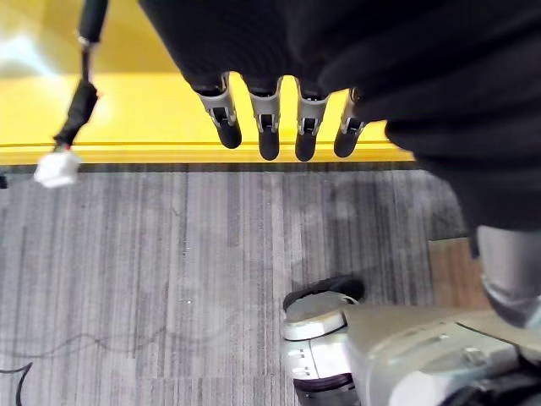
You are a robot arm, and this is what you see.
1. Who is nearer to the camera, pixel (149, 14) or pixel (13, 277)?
Pixel (149, 14) is the nearer one.
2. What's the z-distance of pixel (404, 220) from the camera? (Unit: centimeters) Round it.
I'd estimate 61 centimetres.
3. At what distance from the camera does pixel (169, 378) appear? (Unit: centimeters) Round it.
58 centimetres, roughly.
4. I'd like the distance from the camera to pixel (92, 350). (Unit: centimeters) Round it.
The depth is 58 centimetres.
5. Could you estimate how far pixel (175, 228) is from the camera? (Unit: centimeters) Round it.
It's roughly 62 centimetres from the lens.
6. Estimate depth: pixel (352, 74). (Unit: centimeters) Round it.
I'd estimate 6 centimetres.
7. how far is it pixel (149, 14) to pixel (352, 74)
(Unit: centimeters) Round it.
~5 centimetres
